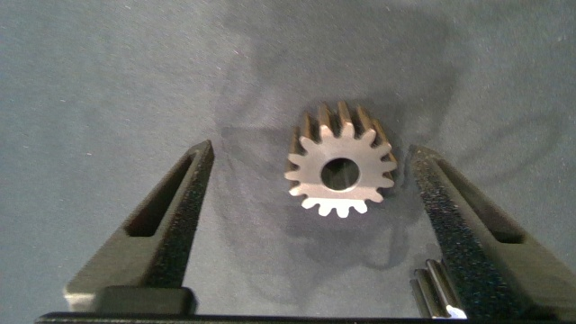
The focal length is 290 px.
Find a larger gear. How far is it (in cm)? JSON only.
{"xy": [343, 163], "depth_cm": 12.1}
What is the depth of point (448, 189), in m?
0.095
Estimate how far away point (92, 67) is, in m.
0.121
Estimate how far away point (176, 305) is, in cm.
6.1
